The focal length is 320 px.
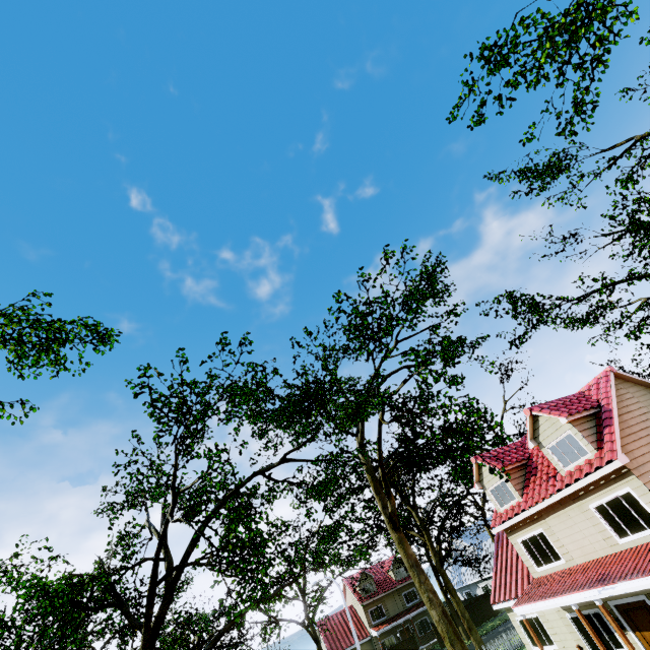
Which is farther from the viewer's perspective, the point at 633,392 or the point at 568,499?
the point at 633,392

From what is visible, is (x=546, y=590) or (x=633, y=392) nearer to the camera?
(x=546, y=590)

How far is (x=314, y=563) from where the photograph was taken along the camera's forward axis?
14.3 metres

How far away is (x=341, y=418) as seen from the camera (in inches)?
442

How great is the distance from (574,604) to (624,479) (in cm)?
516

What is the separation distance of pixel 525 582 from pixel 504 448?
6655 millimetres

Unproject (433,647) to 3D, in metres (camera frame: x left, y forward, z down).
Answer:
(-12.25, 36.81, 36.52)

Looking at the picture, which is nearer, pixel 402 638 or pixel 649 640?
pixel 649 640

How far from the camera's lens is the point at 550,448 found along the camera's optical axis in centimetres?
1436

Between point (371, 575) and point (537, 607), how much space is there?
118 feet

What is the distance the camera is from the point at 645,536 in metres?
11.5

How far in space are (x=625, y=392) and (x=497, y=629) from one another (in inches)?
1301

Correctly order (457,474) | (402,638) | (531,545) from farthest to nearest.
(402,638) → (457,474) → (531,545)

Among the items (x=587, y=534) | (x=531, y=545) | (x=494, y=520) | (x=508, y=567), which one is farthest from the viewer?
(x=508, y=567)

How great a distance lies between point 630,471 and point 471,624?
2369 centimetres

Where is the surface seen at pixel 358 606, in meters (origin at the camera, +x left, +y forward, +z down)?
(-4.21, 41.50, 35.99)

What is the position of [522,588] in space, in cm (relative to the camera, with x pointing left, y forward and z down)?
(-1049, 1727, 1400)

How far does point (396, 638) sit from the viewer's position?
38656 mm

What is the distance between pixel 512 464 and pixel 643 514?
5.73 m

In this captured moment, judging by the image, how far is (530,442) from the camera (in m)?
14.9

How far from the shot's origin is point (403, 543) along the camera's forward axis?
902 inches

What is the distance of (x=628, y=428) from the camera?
13180mm

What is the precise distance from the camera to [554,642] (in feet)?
53.2
